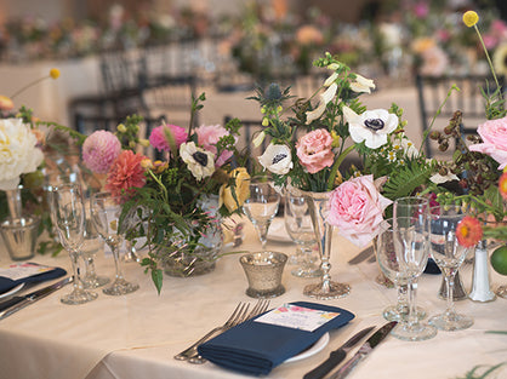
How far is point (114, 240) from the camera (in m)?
1.522
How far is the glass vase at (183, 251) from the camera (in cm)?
159.1
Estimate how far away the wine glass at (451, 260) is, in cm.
127.2
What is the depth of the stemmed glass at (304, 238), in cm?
155.5
